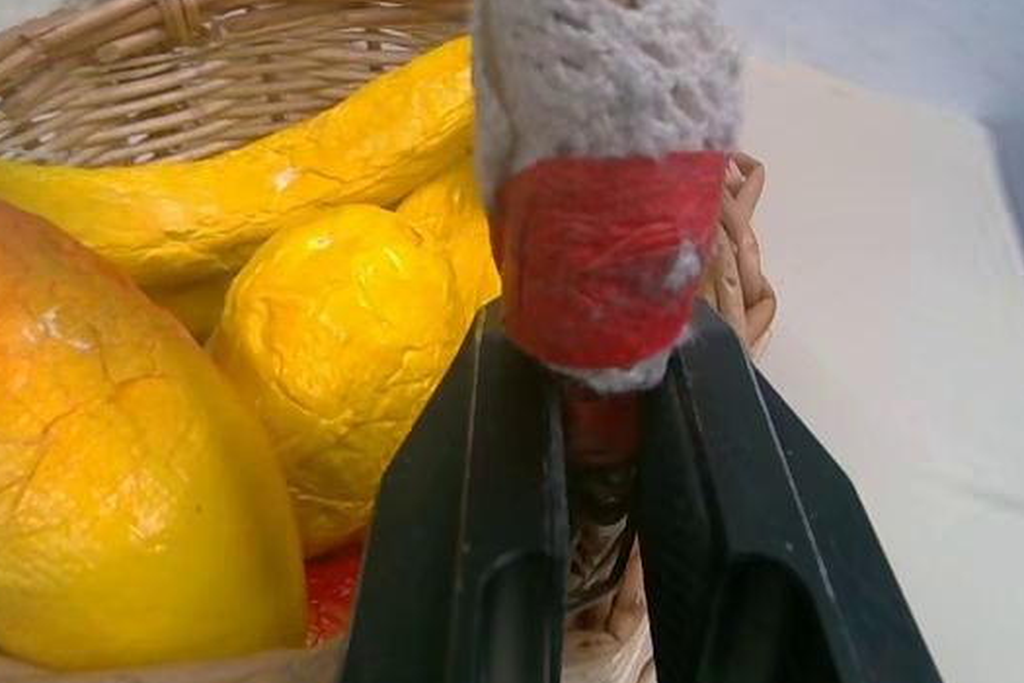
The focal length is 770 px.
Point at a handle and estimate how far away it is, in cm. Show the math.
Location: (601, 69)
Edge pixels: (474, 84), (738, 84)
Size in pixels = 738 - 474 = 264 px
Actual size ≈ 2.1 cm
Distance = focal length · actual size / size in pixels = 770 · 2.1 / 264 = 6.1 cm
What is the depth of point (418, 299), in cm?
13.8
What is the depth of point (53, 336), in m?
0.108
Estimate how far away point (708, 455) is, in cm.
6.2
